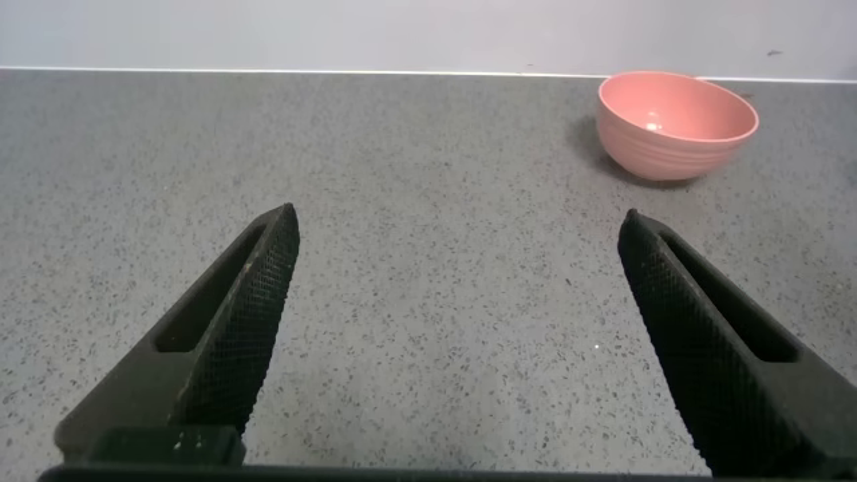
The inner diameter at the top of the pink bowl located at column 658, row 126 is 13.3 centimeters.
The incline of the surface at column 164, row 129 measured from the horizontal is 0°.
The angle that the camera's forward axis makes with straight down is 45°.
